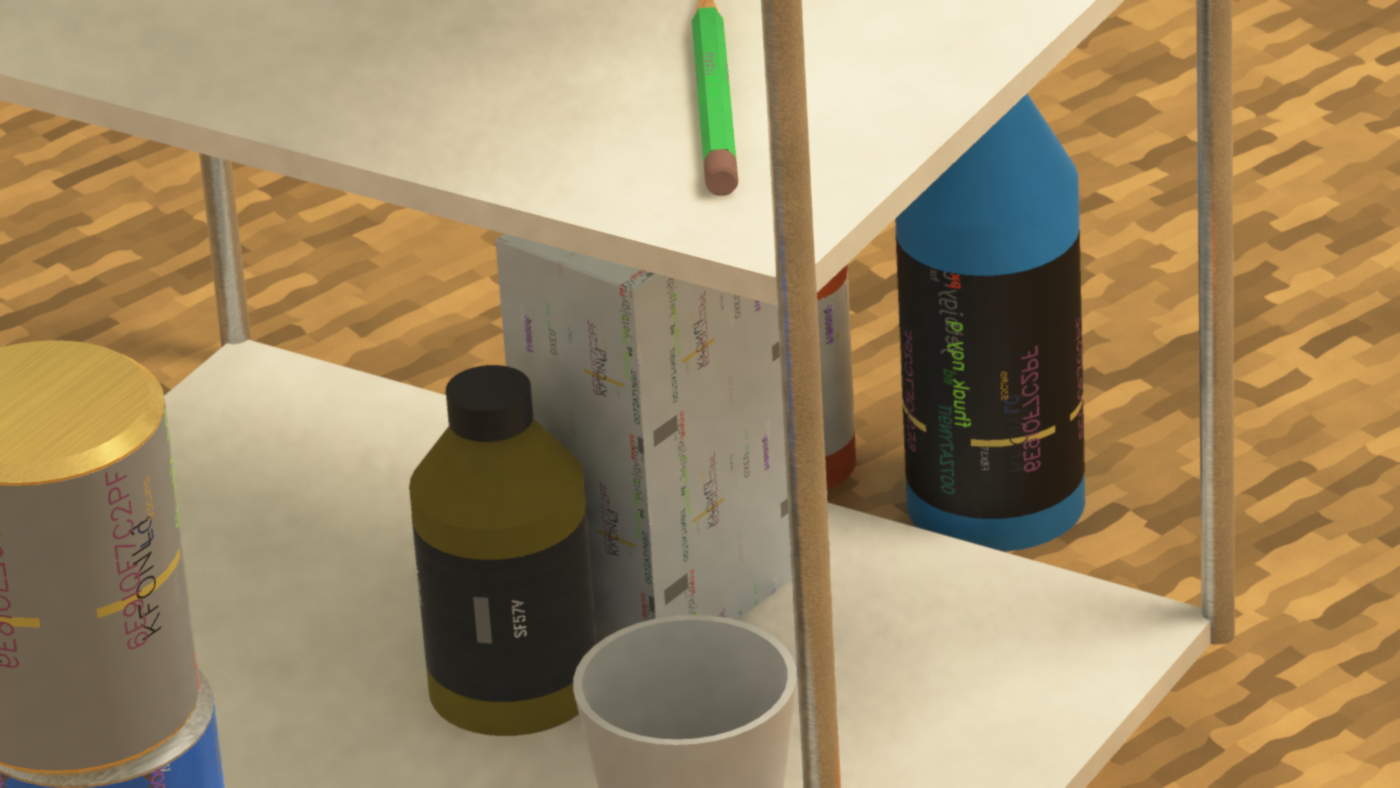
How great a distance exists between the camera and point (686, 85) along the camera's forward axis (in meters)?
1.853

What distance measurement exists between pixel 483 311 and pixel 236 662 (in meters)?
0.267

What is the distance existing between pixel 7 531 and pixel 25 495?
0.014 m

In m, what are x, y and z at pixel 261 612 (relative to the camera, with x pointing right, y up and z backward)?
(-0.162, -0.081, -2.140)

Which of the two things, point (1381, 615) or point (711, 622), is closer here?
point (711, 622)

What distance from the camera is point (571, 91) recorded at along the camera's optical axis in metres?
1.854

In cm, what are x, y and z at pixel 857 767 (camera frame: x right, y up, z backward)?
(5.6, -13.2, -203.8)

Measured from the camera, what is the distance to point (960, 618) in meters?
2.112

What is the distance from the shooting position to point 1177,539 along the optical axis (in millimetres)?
2166

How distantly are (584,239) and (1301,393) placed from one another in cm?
53.7

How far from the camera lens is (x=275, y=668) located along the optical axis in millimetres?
2108

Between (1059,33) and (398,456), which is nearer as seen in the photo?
(1059,33)

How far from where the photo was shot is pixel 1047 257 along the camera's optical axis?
2104mm

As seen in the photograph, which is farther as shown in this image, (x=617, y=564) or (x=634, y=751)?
(x=617, y=564)

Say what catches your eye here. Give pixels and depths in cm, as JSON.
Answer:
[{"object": "bottle", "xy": [501, 561], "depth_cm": 202.4}]

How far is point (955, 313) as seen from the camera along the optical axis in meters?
2.112

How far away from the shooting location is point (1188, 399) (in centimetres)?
224.7

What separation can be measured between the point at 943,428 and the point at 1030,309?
62 millimetres
